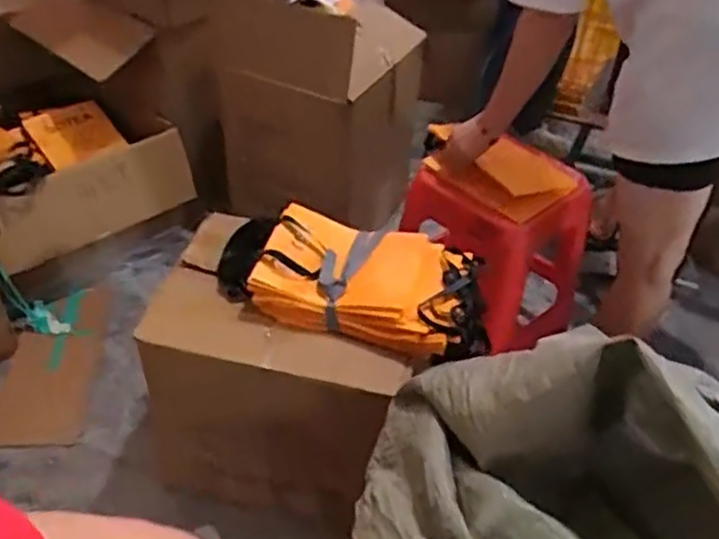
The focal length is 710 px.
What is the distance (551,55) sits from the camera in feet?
4.096

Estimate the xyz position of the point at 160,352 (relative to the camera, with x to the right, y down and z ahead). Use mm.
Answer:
(-325, 137, 1161)

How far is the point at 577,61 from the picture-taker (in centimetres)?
239.0

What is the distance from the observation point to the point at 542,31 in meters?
1.207

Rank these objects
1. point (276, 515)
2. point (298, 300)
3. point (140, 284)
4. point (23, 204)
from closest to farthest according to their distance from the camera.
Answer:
point (298, 300), point (276, 515), point (23, 204), point (140, 284)

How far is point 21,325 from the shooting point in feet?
5.778

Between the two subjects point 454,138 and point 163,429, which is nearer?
point 163,429

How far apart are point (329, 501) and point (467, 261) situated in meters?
0.536

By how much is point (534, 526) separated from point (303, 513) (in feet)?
2.846

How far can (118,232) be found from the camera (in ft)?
5.783

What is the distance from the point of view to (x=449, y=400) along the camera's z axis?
66.8 cm

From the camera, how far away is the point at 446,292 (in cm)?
116.2

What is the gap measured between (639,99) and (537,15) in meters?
0.240

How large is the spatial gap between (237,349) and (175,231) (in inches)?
28.75

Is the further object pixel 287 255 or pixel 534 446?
pixel 287 255

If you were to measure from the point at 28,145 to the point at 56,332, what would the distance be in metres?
0.462

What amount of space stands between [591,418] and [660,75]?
824 mm

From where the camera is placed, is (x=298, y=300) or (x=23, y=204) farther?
(x=23, y=204)

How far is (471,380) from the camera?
0.681 meters

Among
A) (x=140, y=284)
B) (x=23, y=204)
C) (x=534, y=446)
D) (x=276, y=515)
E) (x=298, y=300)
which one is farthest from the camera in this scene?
(x=140, y=284)

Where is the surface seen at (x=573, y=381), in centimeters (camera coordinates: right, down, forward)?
(16.9, 8.8, 55.7)

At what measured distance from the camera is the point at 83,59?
163.4 cm

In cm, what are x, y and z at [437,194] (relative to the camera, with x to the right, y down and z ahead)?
(15.9, -15.3, 145.3)
